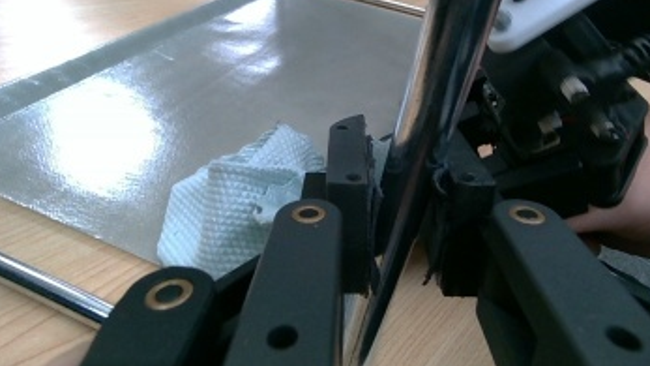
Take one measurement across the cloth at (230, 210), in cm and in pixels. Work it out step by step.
Actual size ≈ 8.5 cm
Endpoints: (160, 255), (318, 154)
Size in pixels = √((318 − 160)² + (255 − 154)²) = 188 px
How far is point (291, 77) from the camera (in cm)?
34.1
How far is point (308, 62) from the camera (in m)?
0.367
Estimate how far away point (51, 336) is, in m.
0.151
